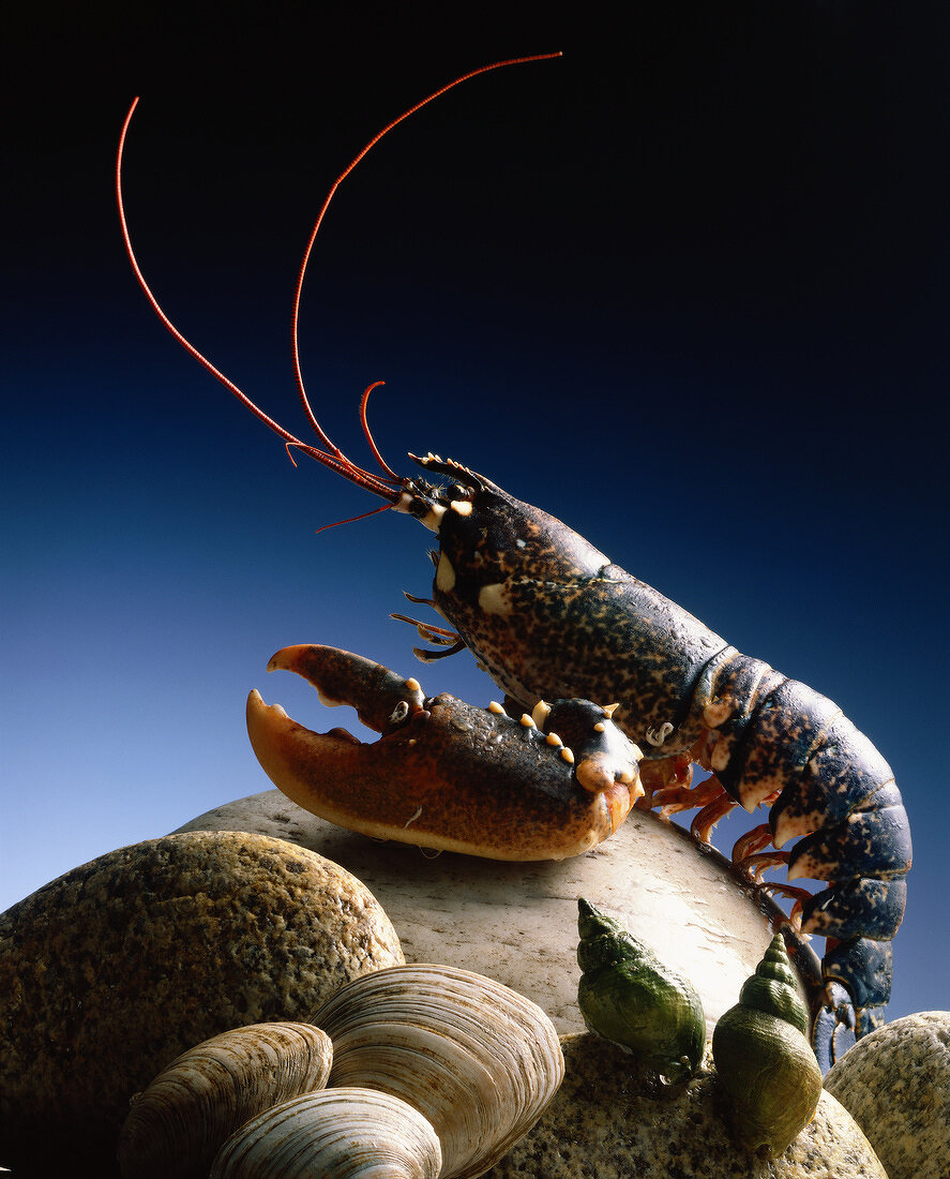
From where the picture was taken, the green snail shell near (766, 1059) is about 13.9 inches away.
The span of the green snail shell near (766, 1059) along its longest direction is 2.7 inches.
